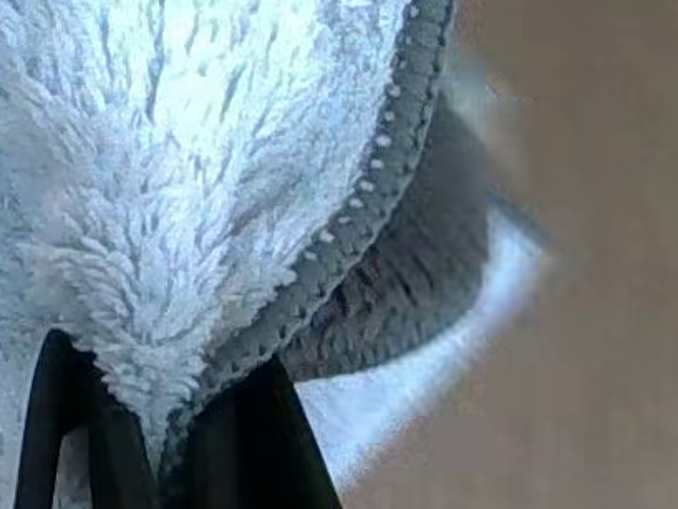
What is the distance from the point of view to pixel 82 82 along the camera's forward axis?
0.303 ft

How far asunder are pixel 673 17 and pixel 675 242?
0.048 metres

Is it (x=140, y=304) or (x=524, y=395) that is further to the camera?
(x=524, y=395)

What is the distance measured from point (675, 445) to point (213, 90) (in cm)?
19.6

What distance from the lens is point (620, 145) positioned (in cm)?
26.0

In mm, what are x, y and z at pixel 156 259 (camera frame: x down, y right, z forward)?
(0, -15, 92)

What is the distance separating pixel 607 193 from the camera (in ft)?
0.848

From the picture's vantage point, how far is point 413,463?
0.775 ft

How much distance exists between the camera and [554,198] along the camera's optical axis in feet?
0.830

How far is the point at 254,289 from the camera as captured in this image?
0.100 meters

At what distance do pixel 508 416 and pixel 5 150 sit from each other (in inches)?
6.58

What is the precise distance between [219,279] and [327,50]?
0.075 feet

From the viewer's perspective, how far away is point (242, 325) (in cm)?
10.1

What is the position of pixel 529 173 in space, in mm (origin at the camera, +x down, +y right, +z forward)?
(-16, 38, 251)

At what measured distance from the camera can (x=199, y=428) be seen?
0.100 meters

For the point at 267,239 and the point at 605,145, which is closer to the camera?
the point at 267,239

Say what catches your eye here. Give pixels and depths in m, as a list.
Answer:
- cloth [145,143]: 0.092 m
